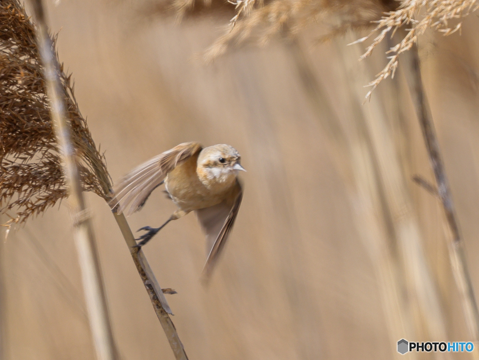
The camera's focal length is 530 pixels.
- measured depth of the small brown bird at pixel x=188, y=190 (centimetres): 27
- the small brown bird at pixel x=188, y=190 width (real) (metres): 0.07
